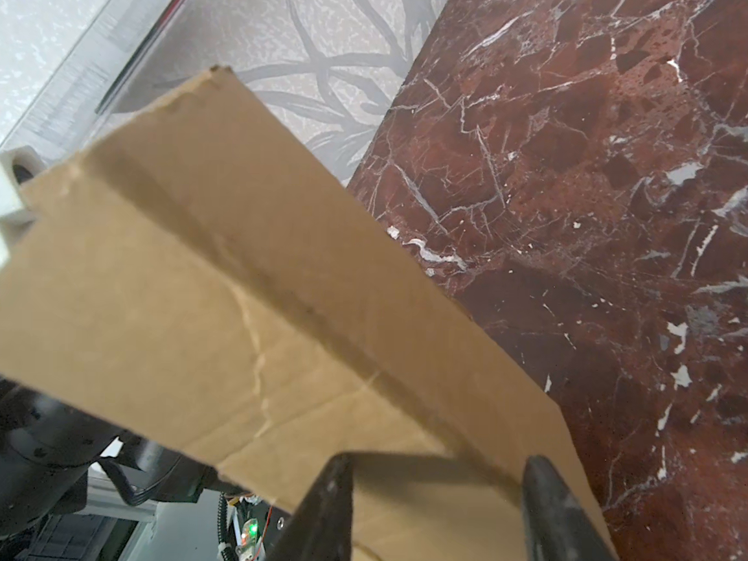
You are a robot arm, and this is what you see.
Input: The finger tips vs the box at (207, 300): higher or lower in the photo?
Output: Lower.
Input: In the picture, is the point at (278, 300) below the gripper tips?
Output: No.
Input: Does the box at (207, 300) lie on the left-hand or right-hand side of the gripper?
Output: Left.
